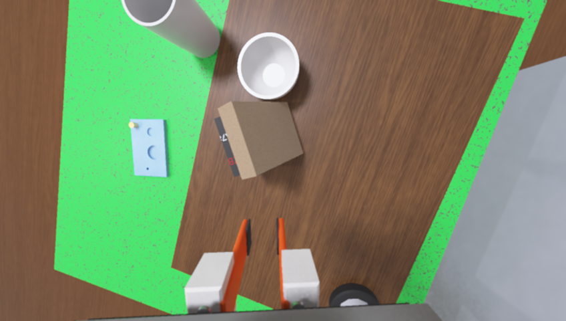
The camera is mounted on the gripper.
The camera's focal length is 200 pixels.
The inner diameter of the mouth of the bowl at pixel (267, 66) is 8 cm.
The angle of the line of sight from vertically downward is 12°.
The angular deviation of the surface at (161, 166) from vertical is 90°.
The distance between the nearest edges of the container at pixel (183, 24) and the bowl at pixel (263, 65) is 6 cm.
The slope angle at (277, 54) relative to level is 49°.
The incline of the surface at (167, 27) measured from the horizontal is 89°.
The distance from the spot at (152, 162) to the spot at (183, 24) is 26 cm.
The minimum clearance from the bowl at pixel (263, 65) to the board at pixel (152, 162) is 18 cm.
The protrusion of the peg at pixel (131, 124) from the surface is 1 cm.
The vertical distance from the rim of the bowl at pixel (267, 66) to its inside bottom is 5 cm.
